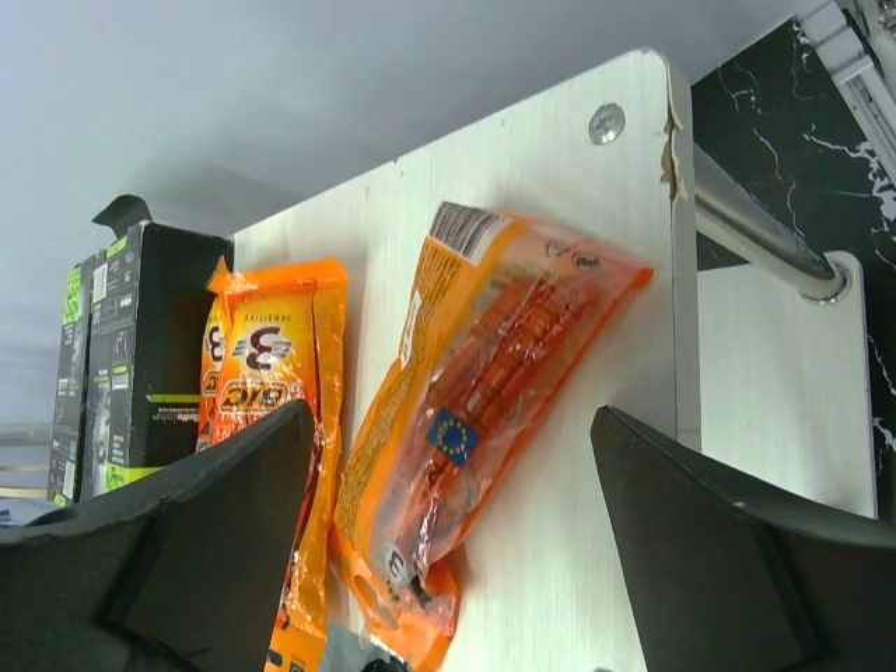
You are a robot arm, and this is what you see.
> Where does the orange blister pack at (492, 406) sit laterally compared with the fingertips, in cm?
Around 1.3 cm to the right.
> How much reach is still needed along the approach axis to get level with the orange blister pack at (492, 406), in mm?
The orange blister pack at (492, 406) is 6 mm ahead.
